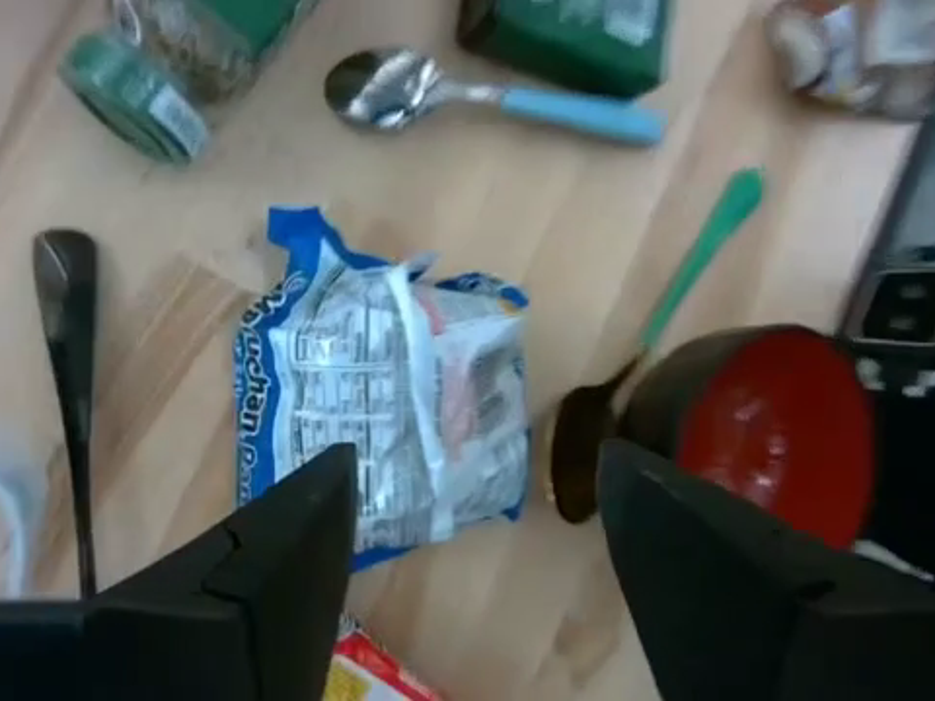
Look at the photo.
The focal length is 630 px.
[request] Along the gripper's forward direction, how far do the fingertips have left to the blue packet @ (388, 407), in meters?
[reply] Roughly 0.079 meters.
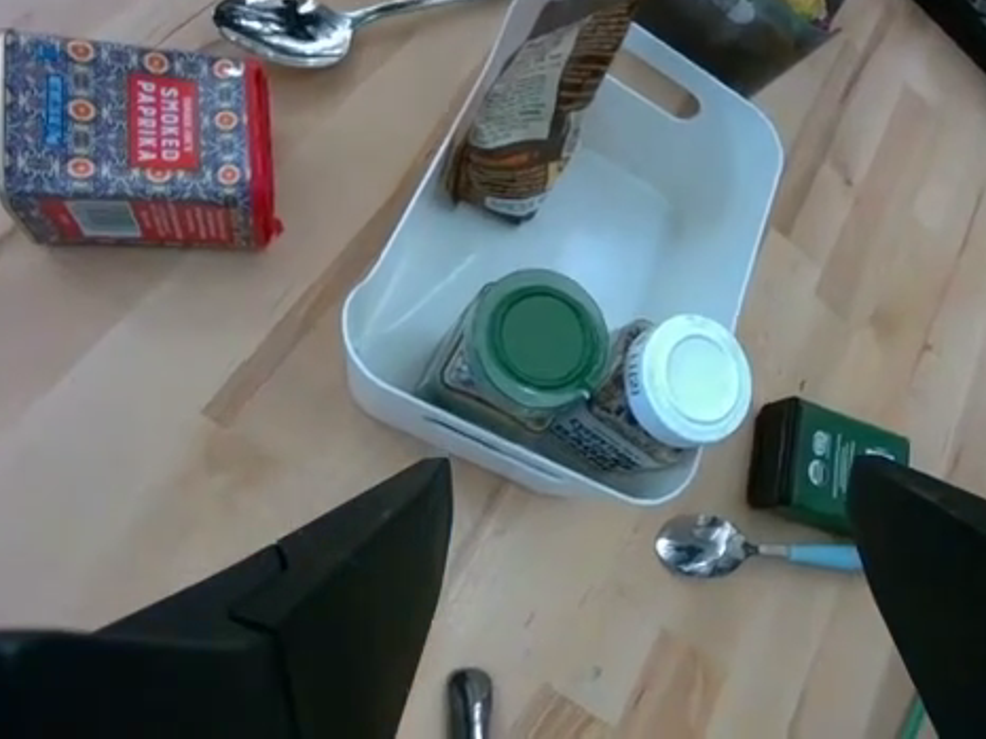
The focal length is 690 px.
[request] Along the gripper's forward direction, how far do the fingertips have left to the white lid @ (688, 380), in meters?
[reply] Roughly 0.116 meters.
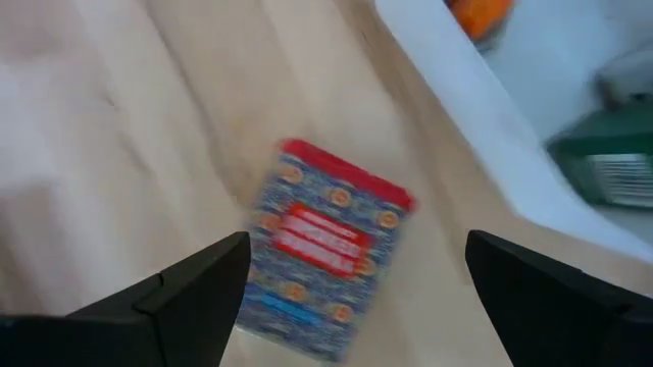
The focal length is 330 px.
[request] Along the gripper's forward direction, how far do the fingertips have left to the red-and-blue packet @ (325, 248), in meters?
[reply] Roughly 0.025 meters.
